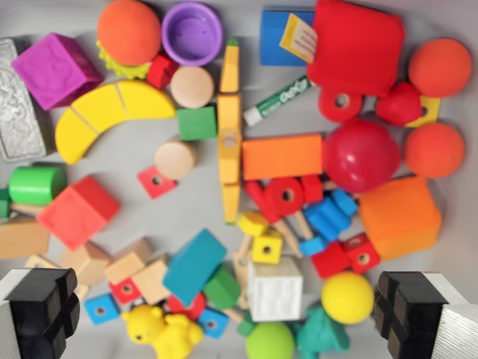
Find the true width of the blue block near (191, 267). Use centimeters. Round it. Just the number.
5
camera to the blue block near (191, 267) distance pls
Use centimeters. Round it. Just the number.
45
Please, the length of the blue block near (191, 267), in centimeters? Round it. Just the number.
8
